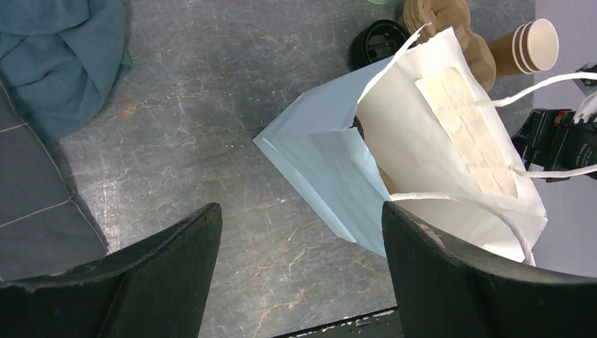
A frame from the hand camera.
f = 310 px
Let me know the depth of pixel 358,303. 0.530 meters
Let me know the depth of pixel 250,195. 0.450 meters
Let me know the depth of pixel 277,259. 0.469 meters
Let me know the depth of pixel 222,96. 0.430 meters
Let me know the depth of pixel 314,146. 0.278 meters
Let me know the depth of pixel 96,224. 0.375 meters
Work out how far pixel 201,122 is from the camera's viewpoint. 0.420 meters
